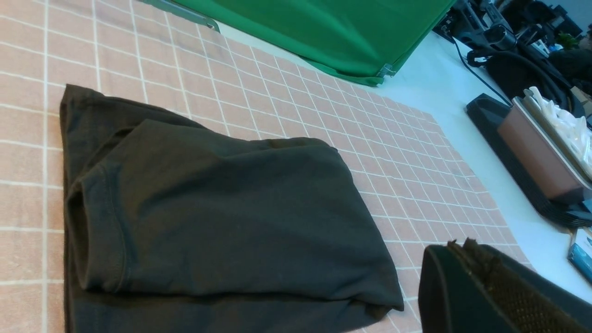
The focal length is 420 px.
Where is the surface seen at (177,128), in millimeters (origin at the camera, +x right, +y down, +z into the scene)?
(-119, -43, 415)

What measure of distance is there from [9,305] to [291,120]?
1.402 feet

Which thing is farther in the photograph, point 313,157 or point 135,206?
point 313,157

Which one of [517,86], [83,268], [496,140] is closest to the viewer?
[83,268]

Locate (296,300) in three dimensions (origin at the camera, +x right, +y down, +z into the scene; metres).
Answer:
(0.000, 0.120, 0.389)

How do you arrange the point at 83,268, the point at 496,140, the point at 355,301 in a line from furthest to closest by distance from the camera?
the point at 496,140
the point at 355,301
the point at 83,268

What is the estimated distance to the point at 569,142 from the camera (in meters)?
0.908

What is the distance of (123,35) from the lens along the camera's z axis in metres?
0.537

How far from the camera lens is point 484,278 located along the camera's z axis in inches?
3.81

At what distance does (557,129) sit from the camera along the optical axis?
0.923m

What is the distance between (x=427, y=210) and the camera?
2.194 ft

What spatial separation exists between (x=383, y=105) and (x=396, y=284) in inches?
18.79

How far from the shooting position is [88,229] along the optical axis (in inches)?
12.66

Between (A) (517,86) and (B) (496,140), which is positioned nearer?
(B) (496,140)

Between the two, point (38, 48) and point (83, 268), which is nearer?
point (83, 268)

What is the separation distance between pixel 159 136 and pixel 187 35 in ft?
0.929

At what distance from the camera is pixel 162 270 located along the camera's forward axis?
1.081 ft

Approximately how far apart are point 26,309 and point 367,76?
788mm

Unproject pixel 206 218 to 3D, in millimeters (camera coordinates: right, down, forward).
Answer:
(-83, 42, 382)

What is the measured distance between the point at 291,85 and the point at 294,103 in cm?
4.9

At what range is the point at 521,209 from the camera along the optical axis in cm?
89.3

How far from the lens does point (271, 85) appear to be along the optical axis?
66.2cm

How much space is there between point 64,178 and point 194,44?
0.330 metres
